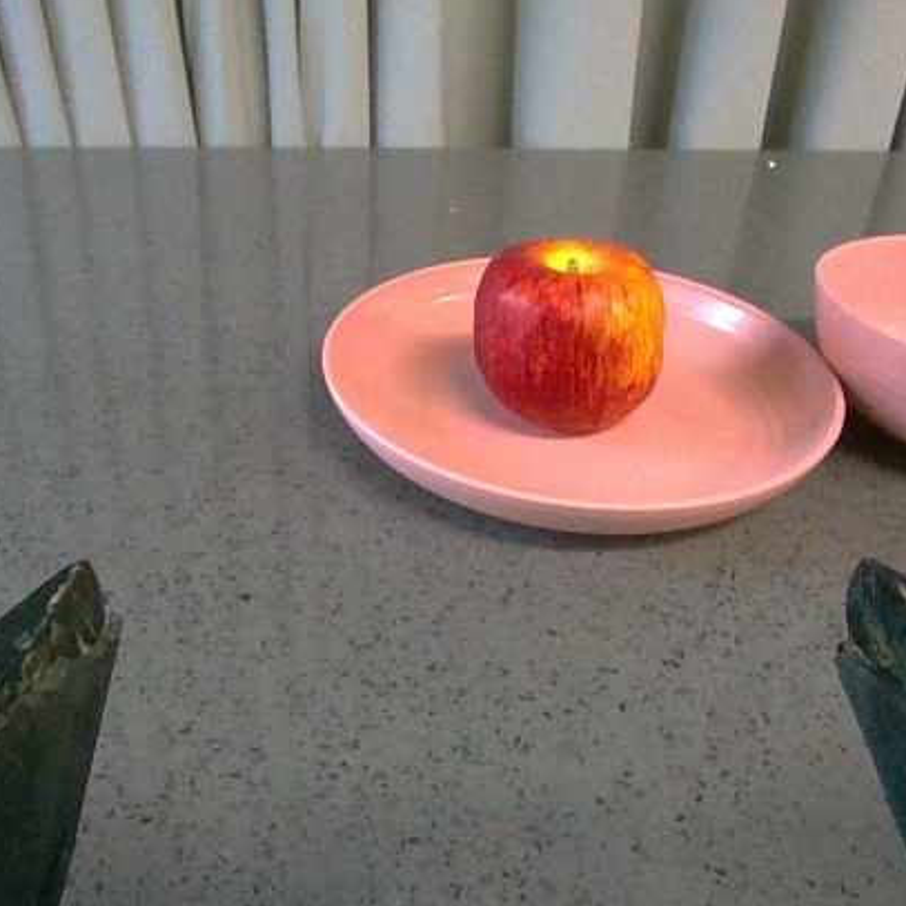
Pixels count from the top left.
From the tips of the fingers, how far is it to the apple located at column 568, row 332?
206 millimetres
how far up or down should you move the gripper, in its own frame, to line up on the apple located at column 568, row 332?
63 millimetres down
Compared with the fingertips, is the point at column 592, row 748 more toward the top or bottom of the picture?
bottom
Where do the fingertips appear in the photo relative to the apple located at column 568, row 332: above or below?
below
